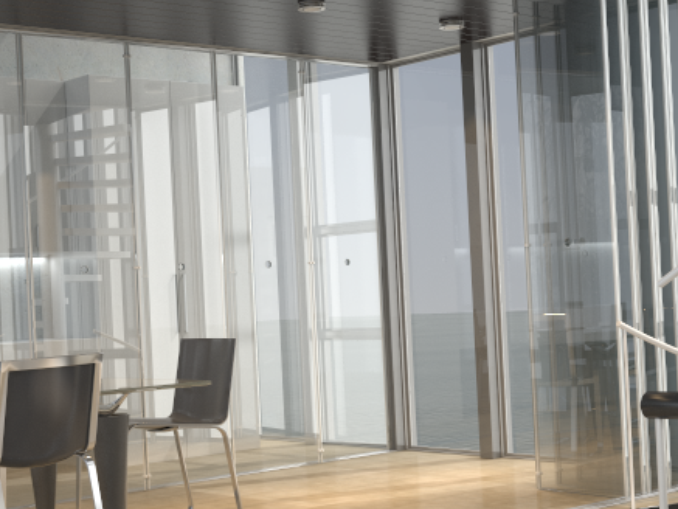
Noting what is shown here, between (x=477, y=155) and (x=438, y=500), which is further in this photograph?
(x=477, y=155)

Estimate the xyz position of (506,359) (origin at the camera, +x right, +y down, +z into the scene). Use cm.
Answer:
(109, 68, 886)

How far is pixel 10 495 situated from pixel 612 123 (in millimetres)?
3853

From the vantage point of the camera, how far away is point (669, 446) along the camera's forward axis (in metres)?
7.11

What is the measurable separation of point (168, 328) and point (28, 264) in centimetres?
97

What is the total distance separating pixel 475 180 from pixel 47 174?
8.92 ft

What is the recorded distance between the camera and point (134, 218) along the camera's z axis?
8236 mm

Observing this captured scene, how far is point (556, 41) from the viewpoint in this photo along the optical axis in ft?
23.7

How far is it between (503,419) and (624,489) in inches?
80.1

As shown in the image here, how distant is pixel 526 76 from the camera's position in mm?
7405

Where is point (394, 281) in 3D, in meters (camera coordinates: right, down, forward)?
(0.39, 0.19, 9.58)

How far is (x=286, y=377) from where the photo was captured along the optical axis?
29.3 feet

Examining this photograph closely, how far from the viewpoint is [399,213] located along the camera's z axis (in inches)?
378

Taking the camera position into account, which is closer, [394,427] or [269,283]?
[269,283]

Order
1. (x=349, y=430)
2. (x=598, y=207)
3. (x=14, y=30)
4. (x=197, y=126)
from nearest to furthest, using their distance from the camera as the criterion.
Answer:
(x=598, y=207)
(x=14, y=30)
(x=197, y=126)
(x=349, y=430)

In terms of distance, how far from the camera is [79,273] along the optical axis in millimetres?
8017

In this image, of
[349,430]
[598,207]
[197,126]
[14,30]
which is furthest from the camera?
[349,430]

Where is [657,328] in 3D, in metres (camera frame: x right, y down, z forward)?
(1.65, 0.38, 7.09)

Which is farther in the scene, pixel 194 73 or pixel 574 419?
pixel 194 73

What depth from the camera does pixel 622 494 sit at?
6893mm

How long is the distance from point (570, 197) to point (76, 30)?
3.00 meters

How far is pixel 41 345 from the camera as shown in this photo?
25.8ft

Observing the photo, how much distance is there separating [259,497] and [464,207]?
8.36ft
